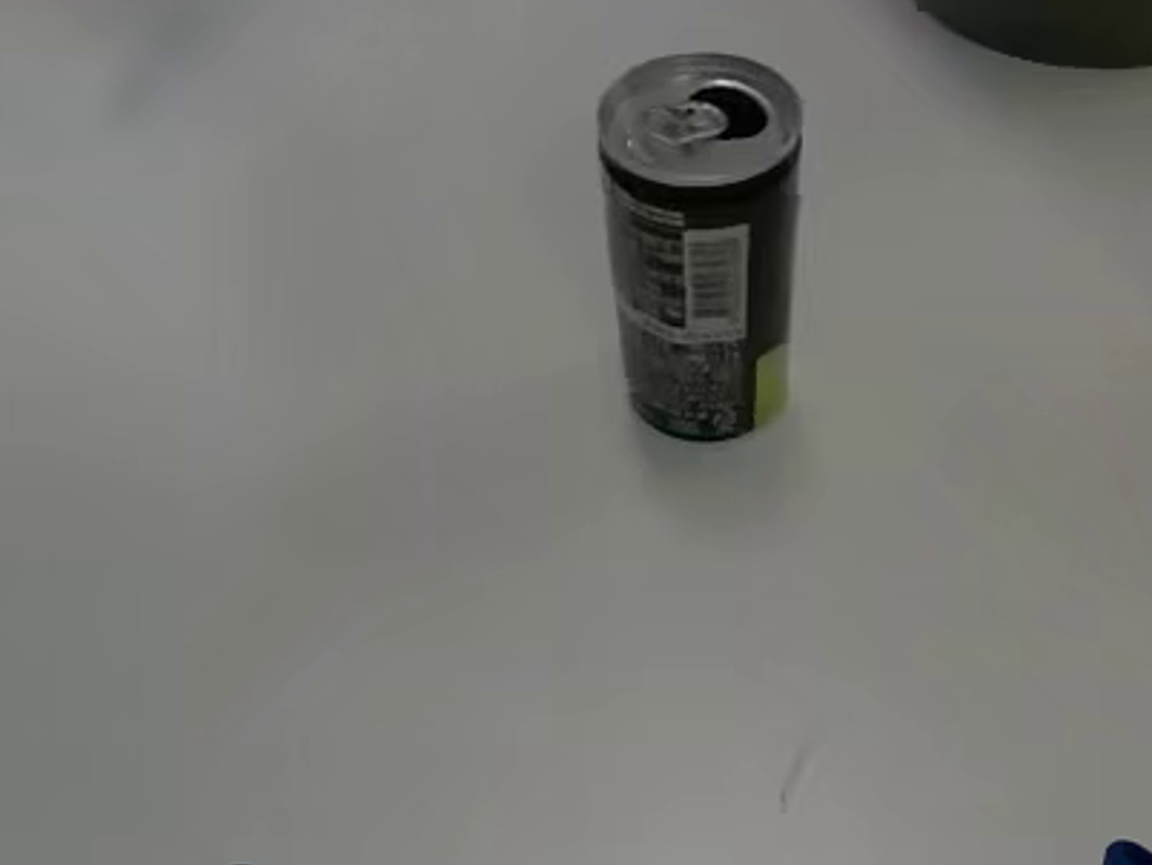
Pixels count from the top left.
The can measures 47 millimetres across.
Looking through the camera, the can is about 269 millimetres away.
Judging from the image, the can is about 108 millimetres long.
